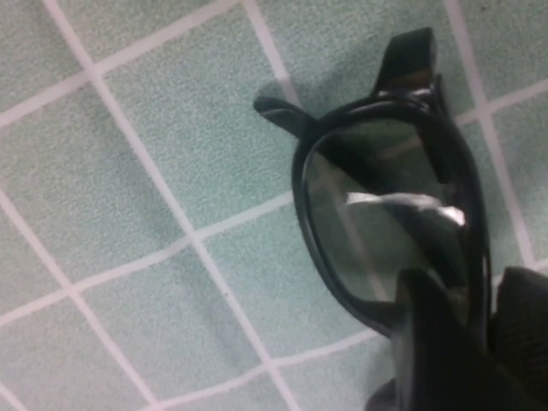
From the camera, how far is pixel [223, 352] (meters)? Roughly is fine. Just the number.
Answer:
0.16
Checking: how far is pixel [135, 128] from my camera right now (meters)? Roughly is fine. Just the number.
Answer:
0.13
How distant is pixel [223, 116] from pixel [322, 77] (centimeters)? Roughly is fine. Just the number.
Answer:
3
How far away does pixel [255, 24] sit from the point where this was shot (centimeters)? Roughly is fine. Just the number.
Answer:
12
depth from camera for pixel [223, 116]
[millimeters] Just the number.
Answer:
129
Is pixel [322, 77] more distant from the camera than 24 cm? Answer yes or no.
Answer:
No.
